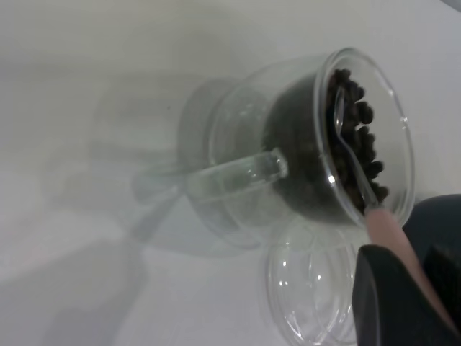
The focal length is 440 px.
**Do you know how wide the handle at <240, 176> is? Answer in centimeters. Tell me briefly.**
Just about 1.3 cm.

